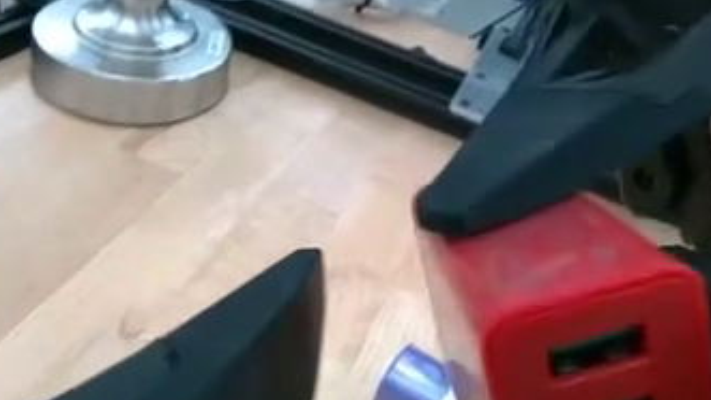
**Is the USB socket located at (619,345) rightward of where the gripper currently is?
A. No
B. Yes**
B. Yes

**What depth does the camera see the red charger block at?
A. 122 mm
B. 79 mm**
B. 79 mm

**what is distance of the USB socket located at (619,345) to the camera
A. 82 mm
B. 58 mm**
A. 82 mm

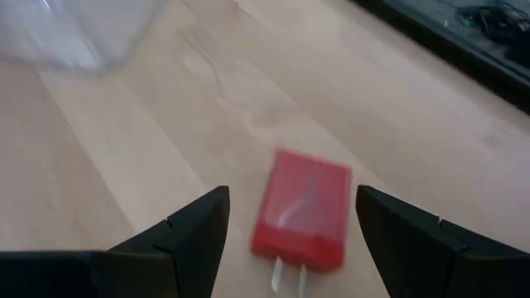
**What depth does the camera see the red charger block at?
A. 134 mm
B. 70 mm
C. 19 mm
D. 37 mm**
A. 134 mm

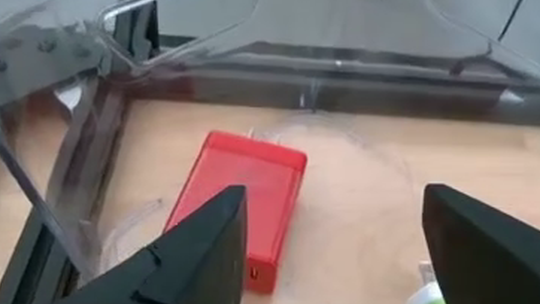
**What depth does the camera see the red charger block at?
A. 207 mm
B. 295 mm**
A. 207 mm

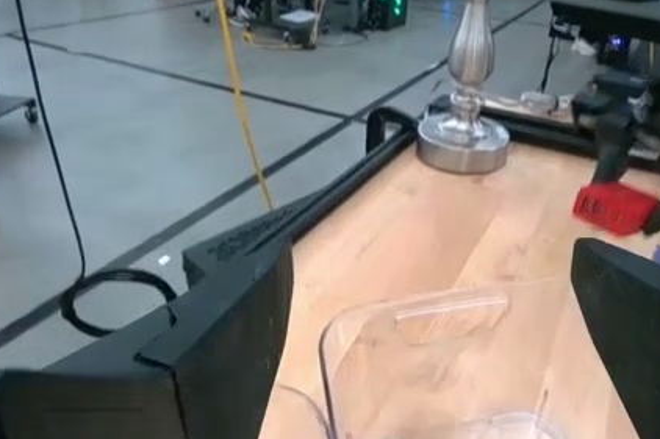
**What depth does the camera see the red block located at (615,207) at?
A. 185 mm
B. 376 mm
C. 44 mm
D. 91 mm**
B. 376 mm

